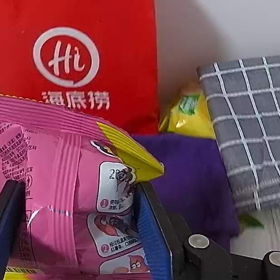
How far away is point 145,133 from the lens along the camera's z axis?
0.408 meters

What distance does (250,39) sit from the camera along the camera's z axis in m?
0.429

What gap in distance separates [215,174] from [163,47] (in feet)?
0.726

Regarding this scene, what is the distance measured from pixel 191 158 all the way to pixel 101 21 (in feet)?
0.698

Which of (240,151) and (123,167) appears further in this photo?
(240,151)

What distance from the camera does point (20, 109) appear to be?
0.117 m

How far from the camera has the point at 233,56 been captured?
0.448 metres

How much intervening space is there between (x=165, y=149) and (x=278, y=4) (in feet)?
1.011

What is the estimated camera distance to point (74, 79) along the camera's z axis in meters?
0.344

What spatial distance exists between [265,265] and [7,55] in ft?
1.159

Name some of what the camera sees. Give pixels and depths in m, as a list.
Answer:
- yellow packet [187, 111]: 0.410 m
- purple cloth bag [190, 179]: 0.369 m
- red paper bag [72, 34]: 0.300 m

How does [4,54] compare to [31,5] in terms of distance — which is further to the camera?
[4,54]

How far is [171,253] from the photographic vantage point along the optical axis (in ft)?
0.252

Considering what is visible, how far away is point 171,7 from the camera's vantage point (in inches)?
15.54

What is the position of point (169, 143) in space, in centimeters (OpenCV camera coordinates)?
(4.2, 0.5, 39.2)

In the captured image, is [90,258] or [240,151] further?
[240,151]

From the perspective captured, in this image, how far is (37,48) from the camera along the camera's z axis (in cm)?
31.3

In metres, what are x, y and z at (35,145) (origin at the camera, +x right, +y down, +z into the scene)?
(-0.042, 0.003, 0.106)
